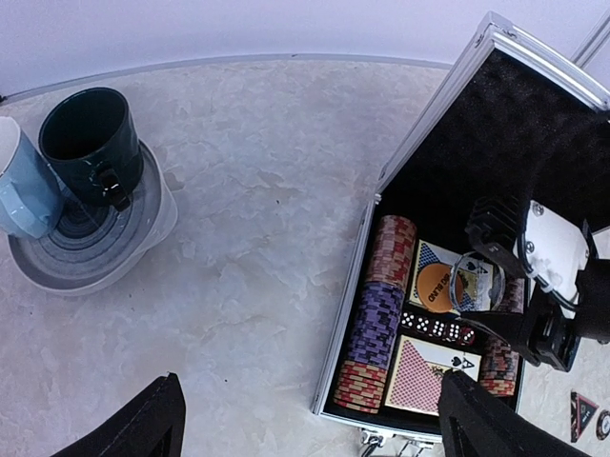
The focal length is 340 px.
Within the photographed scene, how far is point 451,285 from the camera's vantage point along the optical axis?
0.988 feet

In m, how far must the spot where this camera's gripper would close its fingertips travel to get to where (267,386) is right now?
0.196

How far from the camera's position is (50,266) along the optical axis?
0.263 m

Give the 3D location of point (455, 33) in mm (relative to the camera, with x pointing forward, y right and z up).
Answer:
(462, 250, 328)

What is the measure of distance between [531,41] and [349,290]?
23.4 cm

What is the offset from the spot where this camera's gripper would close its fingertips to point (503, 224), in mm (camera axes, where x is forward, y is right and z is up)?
(73, 110, 53)

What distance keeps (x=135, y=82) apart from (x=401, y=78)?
1.260ft

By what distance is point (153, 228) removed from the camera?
280mm

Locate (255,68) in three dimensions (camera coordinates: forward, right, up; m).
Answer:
(0.421, -0.068, 0.220)

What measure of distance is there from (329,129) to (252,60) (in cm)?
15.9

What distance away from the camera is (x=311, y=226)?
0.338 metres

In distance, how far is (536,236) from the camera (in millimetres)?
158

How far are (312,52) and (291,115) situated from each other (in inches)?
6.23

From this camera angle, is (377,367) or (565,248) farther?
(377,367)

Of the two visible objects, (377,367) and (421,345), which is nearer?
(377,367)

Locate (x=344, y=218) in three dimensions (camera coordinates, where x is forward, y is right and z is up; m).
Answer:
(0.347, 0.040, 0.011)

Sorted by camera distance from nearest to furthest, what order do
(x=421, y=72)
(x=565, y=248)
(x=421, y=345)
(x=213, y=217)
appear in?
(x=565, y=248) < (x=421, y=345) < (x=213, y=217) < (x=421, y=72)

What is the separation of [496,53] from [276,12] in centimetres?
35.4

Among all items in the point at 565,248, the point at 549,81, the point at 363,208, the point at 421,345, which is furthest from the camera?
the point at 363,208

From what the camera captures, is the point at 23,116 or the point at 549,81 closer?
the point at 549,81

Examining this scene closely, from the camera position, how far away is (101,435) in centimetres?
5.7

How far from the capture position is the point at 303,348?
286mm

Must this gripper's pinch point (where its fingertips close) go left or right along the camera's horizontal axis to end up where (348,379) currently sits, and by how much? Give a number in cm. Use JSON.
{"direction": "right", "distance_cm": 3.2}

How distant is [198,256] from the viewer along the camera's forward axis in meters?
0.306

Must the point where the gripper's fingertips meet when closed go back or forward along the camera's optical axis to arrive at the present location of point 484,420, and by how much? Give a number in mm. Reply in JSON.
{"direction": "back", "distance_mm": 30}

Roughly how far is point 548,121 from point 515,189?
0.300 ft

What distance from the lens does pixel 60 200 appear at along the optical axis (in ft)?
0.888
